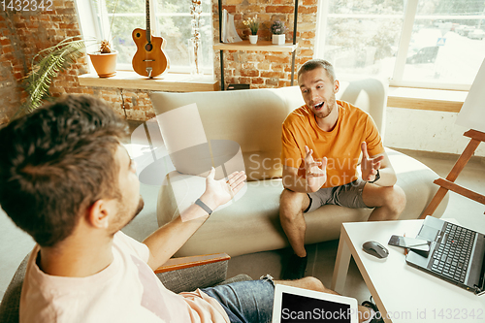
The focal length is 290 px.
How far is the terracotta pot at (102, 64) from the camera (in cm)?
322.7
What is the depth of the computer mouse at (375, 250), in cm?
112.2
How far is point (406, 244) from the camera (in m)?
1.14
